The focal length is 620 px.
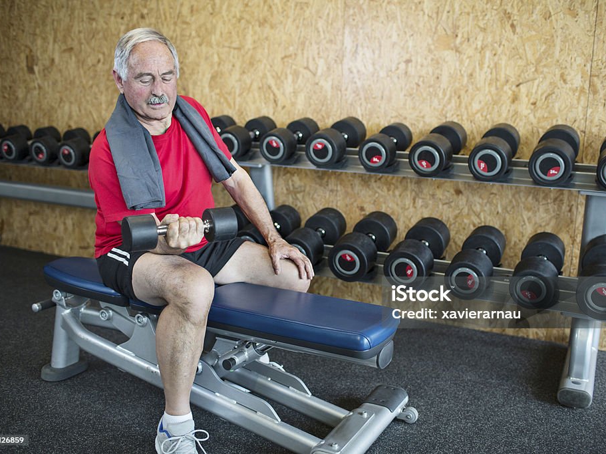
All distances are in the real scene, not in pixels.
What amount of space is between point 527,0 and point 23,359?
8.51ft

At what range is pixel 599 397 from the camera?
91.8 inches

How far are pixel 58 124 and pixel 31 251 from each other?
2.96 ft

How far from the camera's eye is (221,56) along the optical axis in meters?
3.31

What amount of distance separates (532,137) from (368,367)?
1223 millimetres

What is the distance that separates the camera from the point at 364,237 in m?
2.68

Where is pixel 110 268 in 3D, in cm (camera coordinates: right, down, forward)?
(-65, 14, 209)

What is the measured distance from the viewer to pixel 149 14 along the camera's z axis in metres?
3.48

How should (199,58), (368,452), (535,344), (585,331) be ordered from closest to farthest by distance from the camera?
1. (368,452)
2. (585,331)
3. (535,344)
4. (199,58)

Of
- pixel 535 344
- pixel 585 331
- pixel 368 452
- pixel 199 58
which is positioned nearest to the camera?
pixel 368 452

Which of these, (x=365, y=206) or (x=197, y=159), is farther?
(x=365, y=206)

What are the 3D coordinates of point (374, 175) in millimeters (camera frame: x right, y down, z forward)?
(356, -254, 3062)

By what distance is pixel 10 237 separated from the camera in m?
4.35

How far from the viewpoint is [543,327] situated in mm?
2851

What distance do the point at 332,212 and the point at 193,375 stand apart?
1.28 m

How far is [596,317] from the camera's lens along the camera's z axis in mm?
2256

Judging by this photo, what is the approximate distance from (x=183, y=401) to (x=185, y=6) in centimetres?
228

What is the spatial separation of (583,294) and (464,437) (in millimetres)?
684

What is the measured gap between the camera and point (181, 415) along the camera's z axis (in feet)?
6.19

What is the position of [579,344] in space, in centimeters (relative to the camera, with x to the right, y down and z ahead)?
(107, 46, 237)

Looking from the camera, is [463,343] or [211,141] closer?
[211,141]

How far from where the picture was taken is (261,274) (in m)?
2.19
